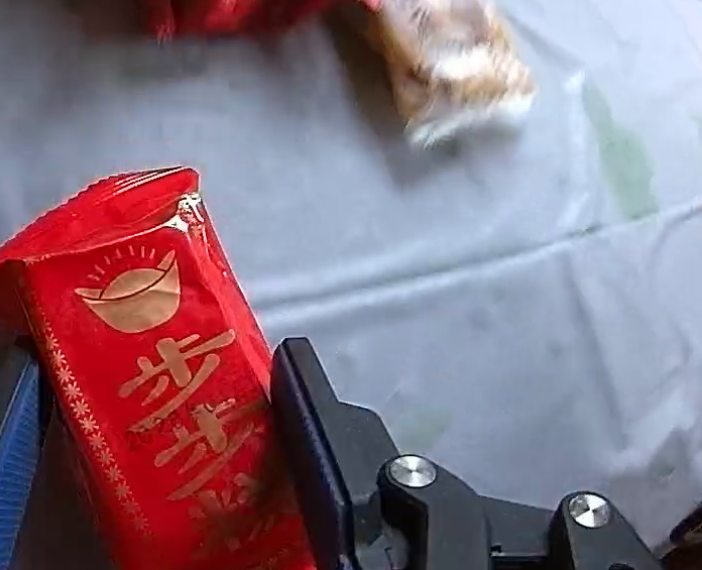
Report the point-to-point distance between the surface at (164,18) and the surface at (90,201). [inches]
3.2 inches
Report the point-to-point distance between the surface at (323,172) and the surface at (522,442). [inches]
4.0 inches
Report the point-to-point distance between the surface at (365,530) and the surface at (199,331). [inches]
2.0 inches
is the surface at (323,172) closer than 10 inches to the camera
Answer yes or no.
yes
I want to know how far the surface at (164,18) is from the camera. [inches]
6.5 inches
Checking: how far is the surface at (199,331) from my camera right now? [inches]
4.4 inches
